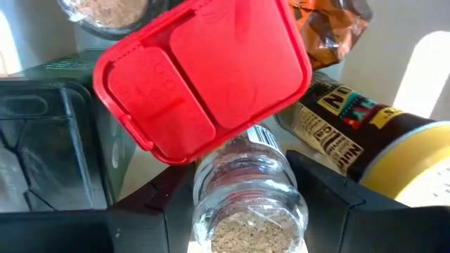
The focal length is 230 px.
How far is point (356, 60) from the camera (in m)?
0.170
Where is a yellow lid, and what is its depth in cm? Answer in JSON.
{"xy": [410, 163], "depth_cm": 7.7}
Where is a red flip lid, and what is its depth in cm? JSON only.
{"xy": [204, 77], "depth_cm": 6.7}
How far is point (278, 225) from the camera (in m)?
0.067
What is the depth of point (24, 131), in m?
0.074
